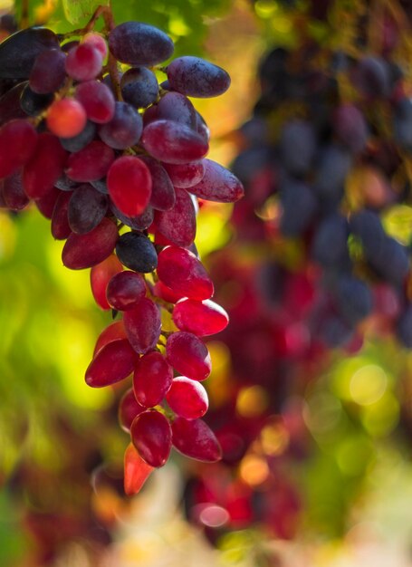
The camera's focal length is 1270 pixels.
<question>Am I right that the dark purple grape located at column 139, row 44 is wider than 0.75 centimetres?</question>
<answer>Yes.</answer>
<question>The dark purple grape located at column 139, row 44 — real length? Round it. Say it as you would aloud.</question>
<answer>Three centimetres.</answer>
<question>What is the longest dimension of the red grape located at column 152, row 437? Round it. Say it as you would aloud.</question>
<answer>Two centimetres.</answer>
